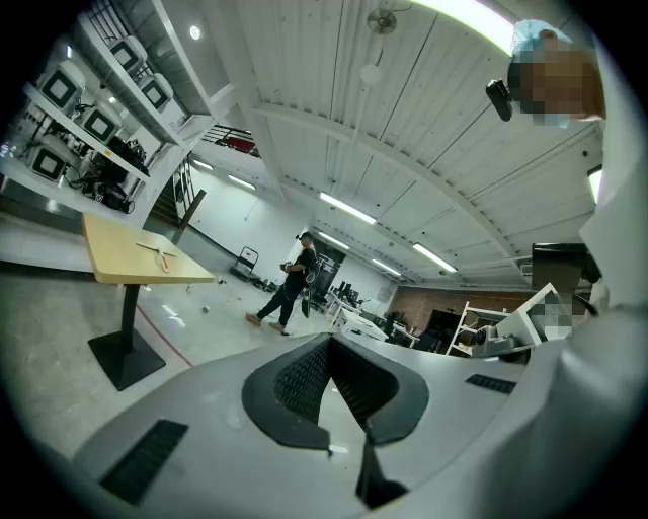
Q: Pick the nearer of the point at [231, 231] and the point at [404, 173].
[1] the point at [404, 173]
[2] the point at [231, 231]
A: [1]
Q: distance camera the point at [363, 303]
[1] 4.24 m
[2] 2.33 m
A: [1]
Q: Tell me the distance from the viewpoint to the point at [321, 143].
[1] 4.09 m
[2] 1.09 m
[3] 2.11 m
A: [3]
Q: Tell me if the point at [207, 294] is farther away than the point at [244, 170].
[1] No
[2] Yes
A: [1]
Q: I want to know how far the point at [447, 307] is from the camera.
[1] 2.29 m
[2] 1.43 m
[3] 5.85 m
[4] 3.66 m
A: [4]
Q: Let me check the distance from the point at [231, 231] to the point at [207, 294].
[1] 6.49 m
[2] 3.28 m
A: [2]
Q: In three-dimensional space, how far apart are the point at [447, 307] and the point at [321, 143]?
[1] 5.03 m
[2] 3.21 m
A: [1]
